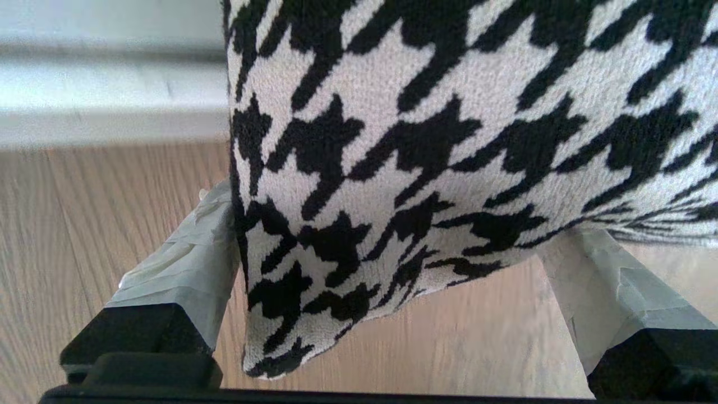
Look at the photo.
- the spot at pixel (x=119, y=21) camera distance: 18.9 cm.
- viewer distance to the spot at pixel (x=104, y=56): 19.7 cm.
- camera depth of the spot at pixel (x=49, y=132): 20.4 cm.
